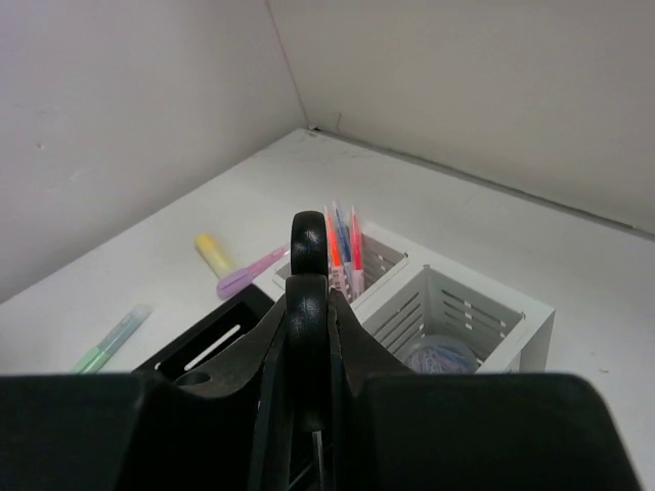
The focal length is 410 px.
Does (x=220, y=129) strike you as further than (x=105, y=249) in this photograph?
Yes

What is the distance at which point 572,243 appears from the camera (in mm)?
437

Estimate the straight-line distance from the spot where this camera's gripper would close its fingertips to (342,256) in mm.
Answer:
190

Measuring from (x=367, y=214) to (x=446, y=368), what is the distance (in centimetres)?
31.3

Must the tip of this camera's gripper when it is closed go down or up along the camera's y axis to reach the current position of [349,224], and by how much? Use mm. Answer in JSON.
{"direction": "up", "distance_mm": 39}

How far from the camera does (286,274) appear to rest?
12.95 inches

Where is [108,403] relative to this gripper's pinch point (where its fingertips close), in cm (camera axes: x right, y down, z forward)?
(-1.2, -0.7, -11.7)

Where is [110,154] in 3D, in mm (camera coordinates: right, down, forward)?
(-370, -157, 676)

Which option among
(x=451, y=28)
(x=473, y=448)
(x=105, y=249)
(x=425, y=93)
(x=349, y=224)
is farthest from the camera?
(x=105, y=249)

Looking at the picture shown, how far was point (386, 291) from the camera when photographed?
27.8cm

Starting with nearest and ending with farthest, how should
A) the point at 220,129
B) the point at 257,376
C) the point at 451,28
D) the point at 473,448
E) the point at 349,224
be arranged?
the point at 473,448, the point at 257,376, the point at 349,224, the point at 451,28, the point at 220,129

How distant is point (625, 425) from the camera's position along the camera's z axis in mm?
296

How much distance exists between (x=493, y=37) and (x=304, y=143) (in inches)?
15.89

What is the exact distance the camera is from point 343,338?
97 millimetres

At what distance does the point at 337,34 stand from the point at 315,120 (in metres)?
0.223

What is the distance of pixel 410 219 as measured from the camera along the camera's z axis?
1.755ft

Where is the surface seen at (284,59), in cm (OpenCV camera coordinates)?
(-9.1, -37.8, 80.6)

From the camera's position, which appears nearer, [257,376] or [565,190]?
[257,376]

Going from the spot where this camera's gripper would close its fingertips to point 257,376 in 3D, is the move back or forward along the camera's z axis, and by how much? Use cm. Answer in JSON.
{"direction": "back", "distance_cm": 7.5}

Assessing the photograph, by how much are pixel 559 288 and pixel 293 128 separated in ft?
2.105

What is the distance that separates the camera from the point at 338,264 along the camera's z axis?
13.26 inches

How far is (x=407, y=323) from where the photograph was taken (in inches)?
11.75

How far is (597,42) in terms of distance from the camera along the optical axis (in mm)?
378

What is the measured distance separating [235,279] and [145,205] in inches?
13.66

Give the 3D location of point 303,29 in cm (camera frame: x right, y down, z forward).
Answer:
(-4.6, -38.8, 71.0)

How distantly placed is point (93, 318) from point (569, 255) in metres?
0.591
